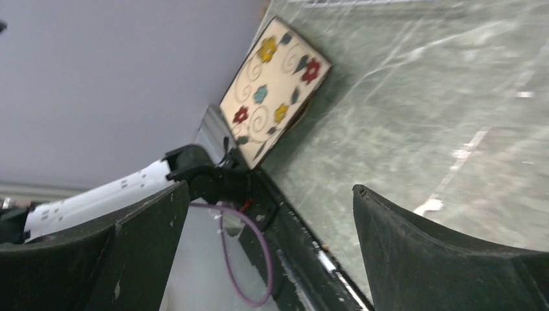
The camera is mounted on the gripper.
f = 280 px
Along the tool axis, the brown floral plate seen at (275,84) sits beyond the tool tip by 0.318 m.
